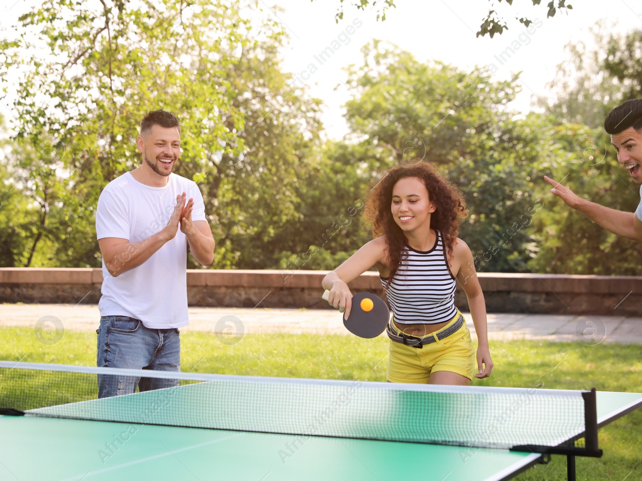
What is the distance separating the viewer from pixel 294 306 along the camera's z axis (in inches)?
501

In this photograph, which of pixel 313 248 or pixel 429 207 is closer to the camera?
pixel 429 207

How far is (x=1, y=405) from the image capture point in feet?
17.4

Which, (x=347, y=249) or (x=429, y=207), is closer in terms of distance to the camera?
(x=429, y=207)

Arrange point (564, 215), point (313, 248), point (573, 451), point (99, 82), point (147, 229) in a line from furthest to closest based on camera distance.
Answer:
1. point (313, 248)
2. point (564, 215)
3. point (99, 82)
4. point (147, 229)
5. point (573, 451)

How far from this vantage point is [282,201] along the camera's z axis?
18.3 m

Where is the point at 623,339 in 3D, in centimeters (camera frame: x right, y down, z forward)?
(407, 134, 932)

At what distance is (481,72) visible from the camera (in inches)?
686

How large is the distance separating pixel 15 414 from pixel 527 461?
97.1 inches

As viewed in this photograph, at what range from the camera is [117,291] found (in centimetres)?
379

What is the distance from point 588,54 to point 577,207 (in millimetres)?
28057

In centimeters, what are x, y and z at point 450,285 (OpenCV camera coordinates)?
(71, 24, 377)

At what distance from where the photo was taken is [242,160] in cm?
1847

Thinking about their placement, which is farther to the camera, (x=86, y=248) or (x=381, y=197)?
(x=86, y=248)

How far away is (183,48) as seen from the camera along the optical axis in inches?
485

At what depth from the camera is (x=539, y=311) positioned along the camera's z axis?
38.9 feet

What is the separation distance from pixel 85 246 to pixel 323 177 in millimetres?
6850

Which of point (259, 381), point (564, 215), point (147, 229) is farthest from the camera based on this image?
point (564, 215)

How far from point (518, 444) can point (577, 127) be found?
16769 millimetres

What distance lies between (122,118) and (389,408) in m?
7.61

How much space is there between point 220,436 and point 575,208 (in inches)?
87.5

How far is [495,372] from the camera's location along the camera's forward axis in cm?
743

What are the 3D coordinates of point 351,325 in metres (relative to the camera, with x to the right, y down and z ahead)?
(0.13, 0.38, 3.08)
